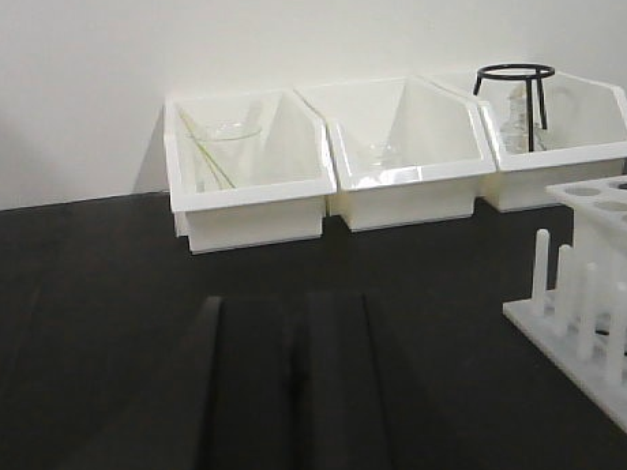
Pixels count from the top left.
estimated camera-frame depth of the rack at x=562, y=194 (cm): 47.8
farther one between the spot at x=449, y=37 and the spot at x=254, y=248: spot at x=449, y=37
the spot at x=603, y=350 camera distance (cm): 45.2
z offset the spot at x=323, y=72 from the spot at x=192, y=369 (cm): 73.0
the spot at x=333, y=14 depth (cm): 79.7
